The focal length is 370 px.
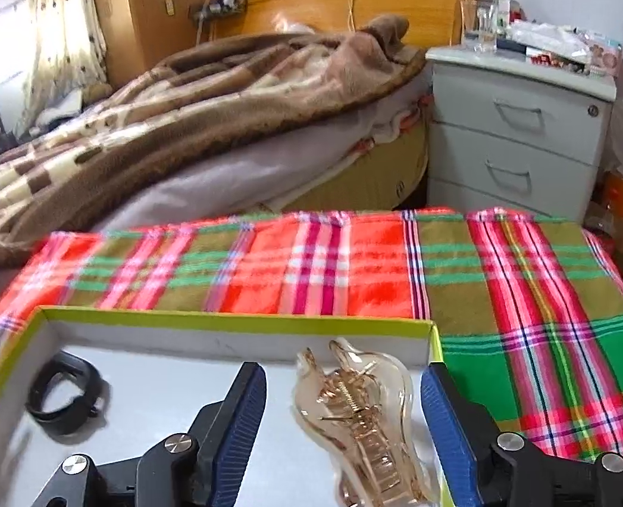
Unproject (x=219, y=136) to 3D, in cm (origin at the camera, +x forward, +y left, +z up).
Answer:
(52.2, 13.9, 17.6)

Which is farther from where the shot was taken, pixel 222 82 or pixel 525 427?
pixel 222 82

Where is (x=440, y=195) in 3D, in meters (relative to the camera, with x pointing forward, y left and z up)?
(0.829, -0.303, 0.141)

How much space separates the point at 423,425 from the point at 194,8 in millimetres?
2119

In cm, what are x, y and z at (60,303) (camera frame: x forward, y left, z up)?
(26.3, 22.0, -3.8)

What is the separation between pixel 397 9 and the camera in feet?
3.24

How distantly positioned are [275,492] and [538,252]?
0.782 feet

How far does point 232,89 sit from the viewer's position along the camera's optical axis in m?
0.92

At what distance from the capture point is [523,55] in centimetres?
62.5

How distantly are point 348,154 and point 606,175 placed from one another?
663 mm

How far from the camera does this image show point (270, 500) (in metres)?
0.14

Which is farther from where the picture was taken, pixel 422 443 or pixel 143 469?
pixel 422 443

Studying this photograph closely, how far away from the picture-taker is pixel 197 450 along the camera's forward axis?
0.239 feet

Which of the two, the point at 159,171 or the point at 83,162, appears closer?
the point at 159,171

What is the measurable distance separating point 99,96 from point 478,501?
2.50 metres

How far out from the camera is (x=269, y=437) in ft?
0.53

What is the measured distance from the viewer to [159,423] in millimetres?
171

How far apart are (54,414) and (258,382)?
6.08 inches

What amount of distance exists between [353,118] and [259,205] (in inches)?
9.21

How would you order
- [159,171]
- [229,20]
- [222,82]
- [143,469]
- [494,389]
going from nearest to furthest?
[143,469] < [494,389] < [159,171] < [222,82] < [229,20]

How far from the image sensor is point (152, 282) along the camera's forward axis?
0.876 ft

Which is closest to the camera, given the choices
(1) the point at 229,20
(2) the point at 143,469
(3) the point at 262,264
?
(2) the point at 143,469

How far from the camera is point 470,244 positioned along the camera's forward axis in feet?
0.83
